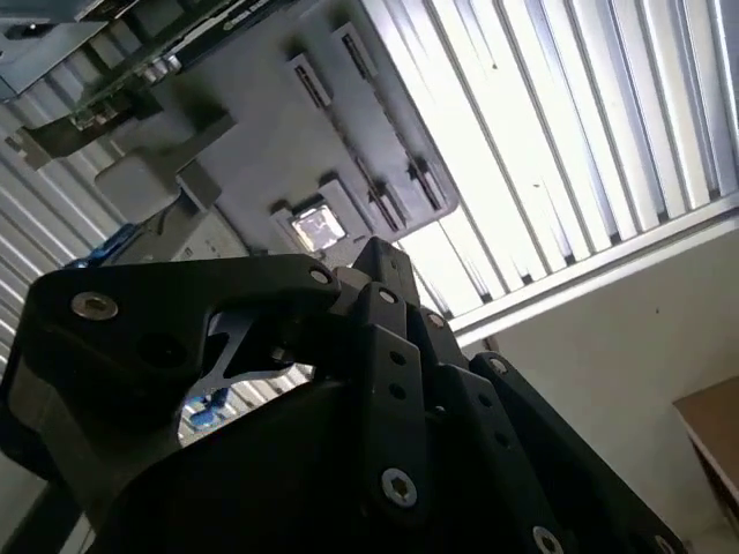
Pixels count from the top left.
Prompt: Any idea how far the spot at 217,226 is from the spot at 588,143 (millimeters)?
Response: 290mm

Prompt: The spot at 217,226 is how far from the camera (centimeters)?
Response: 35.2cm

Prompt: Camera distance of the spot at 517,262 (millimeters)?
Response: 400mm

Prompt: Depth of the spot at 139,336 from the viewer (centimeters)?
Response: 7.1cm

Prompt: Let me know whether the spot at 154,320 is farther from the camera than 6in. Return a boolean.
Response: false

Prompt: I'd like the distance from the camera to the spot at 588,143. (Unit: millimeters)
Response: 345mm

